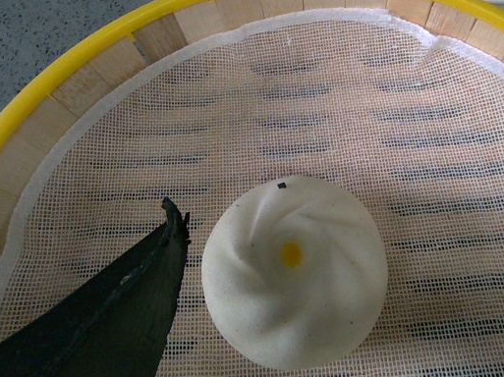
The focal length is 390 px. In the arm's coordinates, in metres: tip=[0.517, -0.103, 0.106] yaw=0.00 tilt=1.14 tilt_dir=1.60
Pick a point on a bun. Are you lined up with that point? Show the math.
Bun: pixel (347, 213)
Spot straight below the gripper: (343, 241)
Error right in the picture ~ 0.002 m
Error up in the picture ~ 0.009 m
Picture right, in the arm's axes = (cos(yaw), sin(yaw)) = (cos(0.00), sin(0.00)) = (1.000, 0.000)
Picture up, in the arm's axes = (-sin(yaw), cos(yaw)) = (0.000, 1.000)
Move = error right * picture right + error up * picture up = 0.002 * (1.000, 0.000) + 0.009 * (0.000, 1.000) = (0.002, 0.009) m
New position = tip + move = (0.517, -0.103) + (0.002, 0.009) = (0.519, -0.094) m
Length of the move = sqrt(0.002**2 + 0.009**2) = 0.009 m
Lined up (within 0.02 m)? 0.009 < 0.02, so yes
